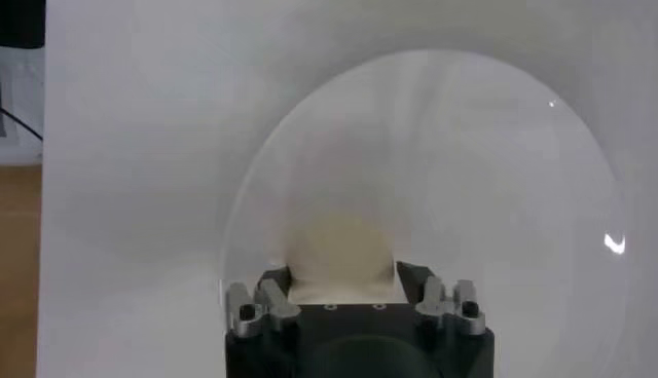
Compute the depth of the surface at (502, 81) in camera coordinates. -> around 23.7 cm
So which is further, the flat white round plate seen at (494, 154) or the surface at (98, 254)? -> the flat white round plate seen at (494, 154)
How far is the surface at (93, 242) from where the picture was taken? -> around 21.6 cm
